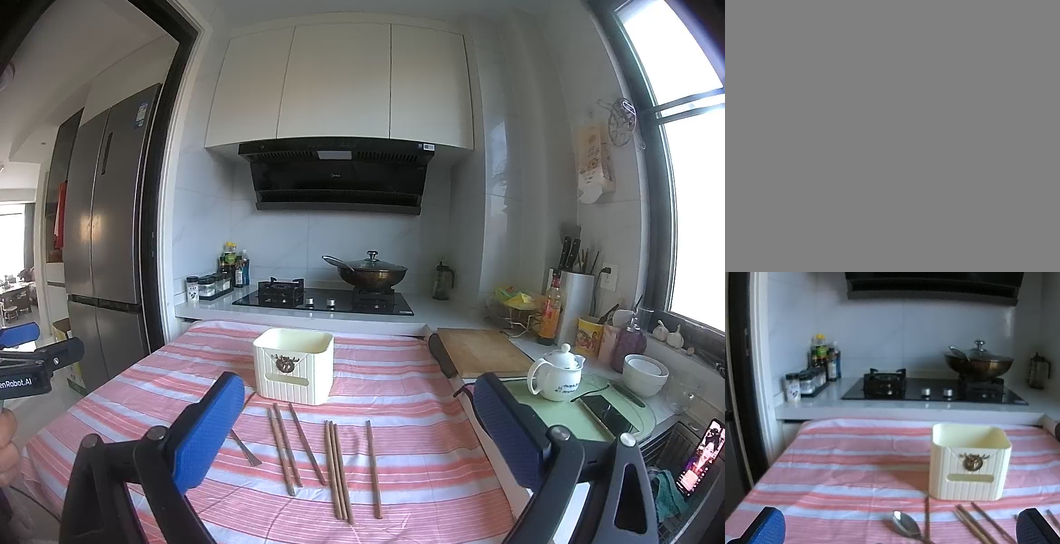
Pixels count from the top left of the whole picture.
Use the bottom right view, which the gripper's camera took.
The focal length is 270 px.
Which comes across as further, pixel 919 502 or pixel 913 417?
pixel 913 417

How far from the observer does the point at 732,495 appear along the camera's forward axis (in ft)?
3.503

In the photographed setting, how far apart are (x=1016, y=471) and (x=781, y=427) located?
0.852m

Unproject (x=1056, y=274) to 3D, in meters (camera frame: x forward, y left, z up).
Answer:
(1.106, -0.831, 0.710)

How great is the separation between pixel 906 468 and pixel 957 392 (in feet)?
1.956

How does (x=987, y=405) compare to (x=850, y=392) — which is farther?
(x=850, y=392)

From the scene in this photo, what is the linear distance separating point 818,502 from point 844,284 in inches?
48.82

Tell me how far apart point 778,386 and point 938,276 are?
896mm

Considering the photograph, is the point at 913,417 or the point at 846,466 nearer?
the point at 846,466

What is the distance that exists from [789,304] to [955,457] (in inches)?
38.89

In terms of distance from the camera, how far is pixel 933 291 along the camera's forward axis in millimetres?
1295

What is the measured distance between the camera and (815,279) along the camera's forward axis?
4.518 ft

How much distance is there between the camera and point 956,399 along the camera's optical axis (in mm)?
1062

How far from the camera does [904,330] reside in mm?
1453

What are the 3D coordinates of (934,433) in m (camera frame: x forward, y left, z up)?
(0.590, -0.092, -0.054)

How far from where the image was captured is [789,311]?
1.109 meters

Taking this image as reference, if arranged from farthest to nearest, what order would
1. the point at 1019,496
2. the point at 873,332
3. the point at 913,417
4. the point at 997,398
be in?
the point at 873,332, the point at 997,398, the point at 913,417, the point at 1019,496

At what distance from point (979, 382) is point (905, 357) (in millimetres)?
478

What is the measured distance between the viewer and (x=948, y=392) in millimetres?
1083

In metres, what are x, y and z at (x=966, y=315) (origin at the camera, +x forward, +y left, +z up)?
(1.406, -0.400, 0.513)

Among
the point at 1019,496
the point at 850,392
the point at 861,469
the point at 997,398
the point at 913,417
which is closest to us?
the point at 1019,496

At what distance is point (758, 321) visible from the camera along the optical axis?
85.2 centimetres

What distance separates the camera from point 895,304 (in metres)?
1.419
